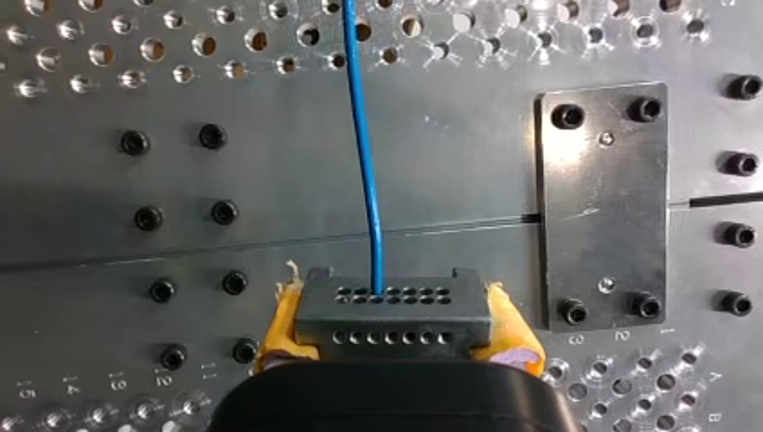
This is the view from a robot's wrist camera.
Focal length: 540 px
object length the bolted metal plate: 10 cm
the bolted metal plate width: 5 cm
